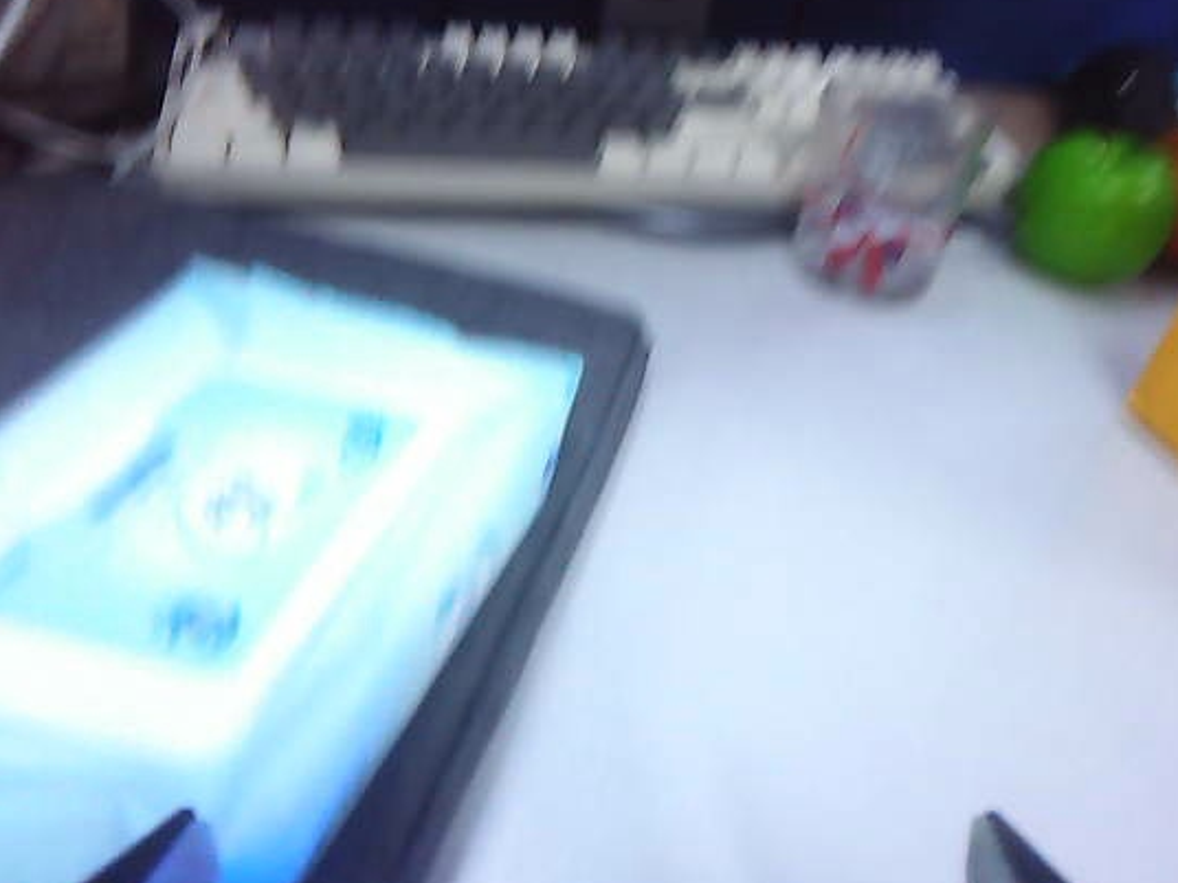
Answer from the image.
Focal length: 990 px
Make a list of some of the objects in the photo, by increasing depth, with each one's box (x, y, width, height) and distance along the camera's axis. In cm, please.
clear glass jar: [796, 90, 195, 207], 45.9 cm
computer keyboard: [152, 20, 804, 191], 46.7 cm

